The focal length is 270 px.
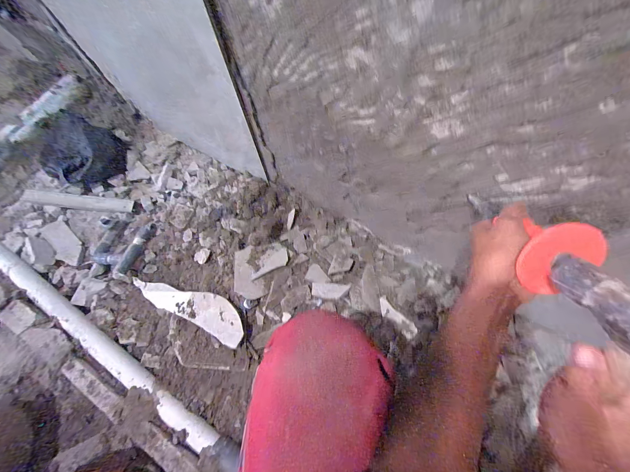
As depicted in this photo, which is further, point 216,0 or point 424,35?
point 216,0

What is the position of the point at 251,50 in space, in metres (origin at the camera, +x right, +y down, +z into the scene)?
(-0.098, -0.288, 0.422)

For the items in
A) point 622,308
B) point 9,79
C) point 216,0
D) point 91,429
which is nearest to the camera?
point 622,308

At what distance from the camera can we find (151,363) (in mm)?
655

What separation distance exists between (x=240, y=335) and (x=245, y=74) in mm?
523

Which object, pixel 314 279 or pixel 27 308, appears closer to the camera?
pixel 314 279

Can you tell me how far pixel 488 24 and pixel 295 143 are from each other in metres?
0.38

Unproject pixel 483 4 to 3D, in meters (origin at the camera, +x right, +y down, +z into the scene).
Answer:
(0.146, -0.200, 0.234)

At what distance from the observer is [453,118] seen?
336 mm

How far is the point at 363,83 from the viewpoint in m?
0.36

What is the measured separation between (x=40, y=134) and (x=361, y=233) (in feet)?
3.51

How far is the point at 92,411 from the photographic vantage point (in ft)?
2.02

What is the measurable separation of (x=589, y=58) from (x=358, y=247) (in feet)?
1.72

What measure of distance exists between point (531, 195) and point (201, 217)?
0.74 meters

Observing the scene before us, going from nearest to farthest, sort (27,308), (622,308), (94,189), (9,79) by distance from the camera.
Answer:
(622,308), (27,308), (94,189), (9,79)

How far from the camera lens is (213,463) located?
559mm

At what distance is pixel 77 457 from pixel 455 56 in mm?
1000

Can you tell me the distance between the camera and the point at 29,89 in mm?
1092

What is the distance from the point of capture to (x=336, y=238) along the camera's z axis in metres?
0.71

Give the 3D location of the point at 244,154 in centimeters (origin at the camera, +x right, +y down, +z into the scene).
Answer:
(-21.3, -24.6, 82.1)

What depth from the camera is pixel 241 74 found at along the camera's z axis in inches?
18.80

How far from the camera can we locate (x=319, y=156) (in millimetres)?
562

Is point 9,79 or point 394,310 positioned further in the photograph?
point 9,79
